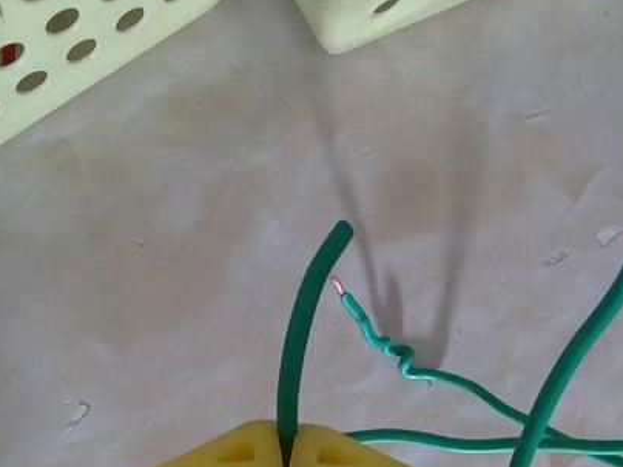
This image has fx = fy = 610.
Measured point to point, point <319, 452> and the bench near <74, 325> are 10.3 centimeters apart.
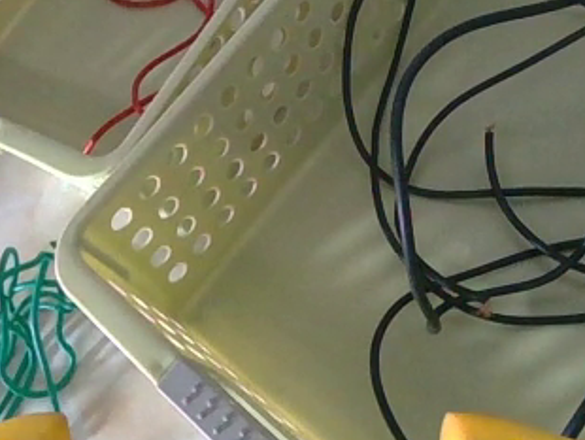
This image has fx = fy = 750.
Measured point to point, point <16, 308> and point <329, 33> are 18.4 centimeters apart.
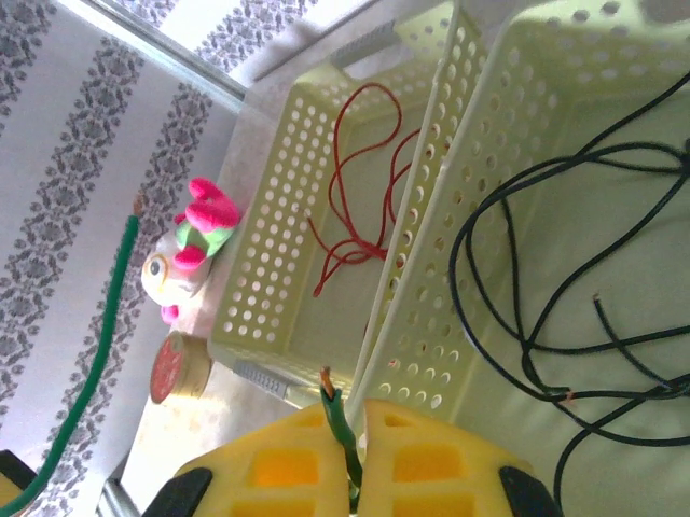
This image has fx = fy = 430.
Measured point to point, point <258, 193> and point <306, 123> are 9.5 centimeters apart.
